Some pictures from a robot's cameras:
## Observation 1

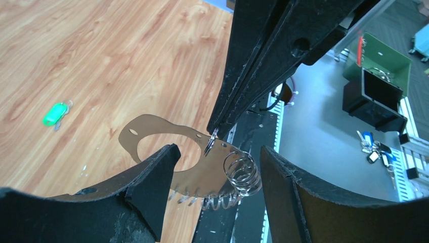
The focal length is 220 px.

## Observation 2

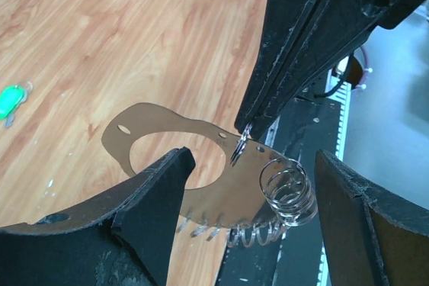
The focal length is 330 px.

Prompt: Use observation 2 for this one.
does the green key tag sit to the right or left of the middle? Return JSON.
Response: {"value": "left"}

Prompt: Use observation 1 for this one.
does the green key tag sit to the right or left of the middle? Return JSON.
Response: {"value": "left"}

